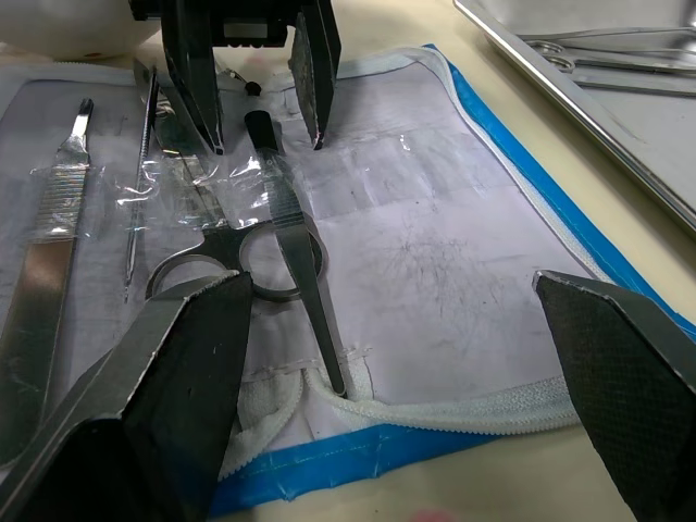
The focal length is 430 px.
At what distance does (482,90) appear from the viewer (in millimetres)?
183

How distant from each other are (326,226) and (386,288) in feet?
0.086

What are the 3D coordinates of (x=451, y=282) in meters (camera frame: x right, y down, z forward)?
(0.027, 0.007, 0.111)

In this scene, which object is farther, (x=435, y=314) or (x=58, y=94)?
(x=58, y=94)

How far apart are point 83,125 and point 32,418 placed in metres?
0.102

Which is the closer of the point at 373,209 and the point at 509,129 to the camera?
the point at 373,209

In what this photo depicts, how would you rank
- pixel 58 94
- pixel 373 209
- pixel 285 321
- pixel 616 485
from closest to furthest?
pixel 616 485 → pixel 285 321 → pixel 373 209 → pixel 58 94

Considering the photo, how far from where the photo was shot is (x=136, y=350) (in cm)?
6.1

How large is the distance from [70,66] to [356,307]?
0.155m

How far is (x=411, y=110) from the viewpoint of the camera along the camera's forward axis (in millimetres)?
162

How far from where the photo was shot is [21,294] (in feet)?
0.317

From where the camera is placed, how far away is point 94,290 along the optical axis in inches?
3.96

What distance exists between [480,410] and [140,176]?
11.3cm

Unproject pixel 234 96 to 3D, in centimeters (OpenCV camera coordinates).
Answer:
(-4.3, -6.0, 16.0)

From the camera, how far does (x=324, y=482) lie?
0.261 feet

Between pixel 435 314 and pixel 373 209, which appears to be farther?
pixel 373 209

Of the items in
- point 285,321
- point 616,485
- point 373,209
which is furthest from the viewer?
point 373,209

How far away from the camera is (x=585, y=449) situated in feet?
0.273

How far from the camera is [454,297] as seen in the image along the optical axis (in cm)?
10.8

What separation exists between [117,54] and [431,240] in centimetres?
16.8

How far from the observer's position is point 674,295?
0.111 m

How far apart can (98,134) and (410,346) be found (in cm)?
12.1

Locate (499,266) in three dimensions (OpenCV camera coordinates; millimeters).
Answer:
(40, 3, 114)
